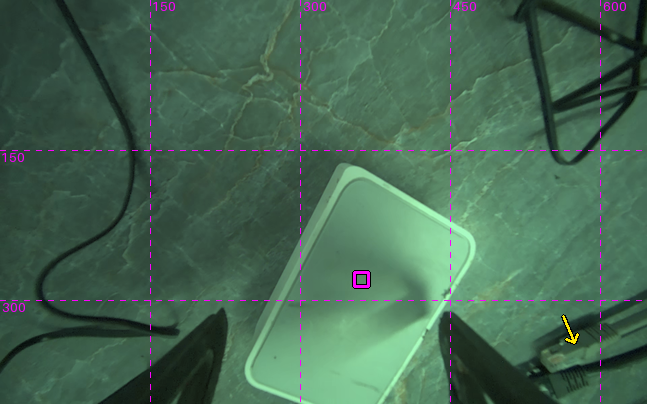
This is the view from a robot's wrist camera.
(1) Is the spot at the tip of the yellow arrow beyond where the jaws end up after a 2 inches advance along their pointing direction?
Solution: No.
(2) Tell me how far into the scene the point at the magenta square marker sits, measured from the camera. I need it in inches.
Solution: 3.9
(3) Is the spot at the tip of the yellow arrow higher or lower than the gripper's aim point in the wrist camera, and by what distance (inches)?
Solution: down 1.9
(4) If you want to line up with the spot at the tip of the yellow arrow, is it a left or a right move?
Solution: right
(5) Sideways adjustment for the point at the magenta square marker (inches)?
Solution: right 0.6
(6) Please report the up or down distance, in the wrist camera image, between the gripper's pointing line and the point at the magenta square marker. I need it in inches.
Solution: up 0.6
